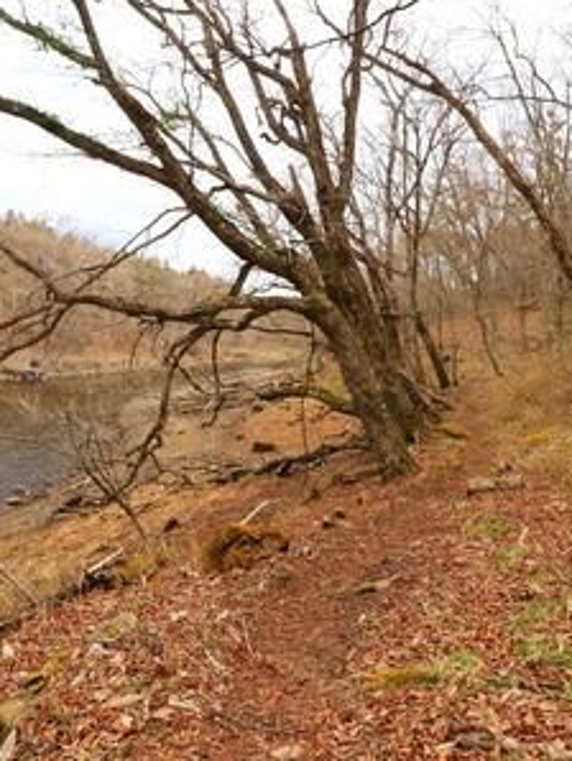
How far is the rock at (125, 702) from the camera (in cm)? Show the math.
Endpoints: (107, 706), (145, 695)
True span ≈ 25.2 cm
Span in pixels = √((145 − 107)² + (706 − 695)²) = 40 px
Focal length ≈ 570 px
Distance from the camera = focal length × true span ÷ span in pixels = 570 × 25.2 ÷ 40 = 359.1 cm
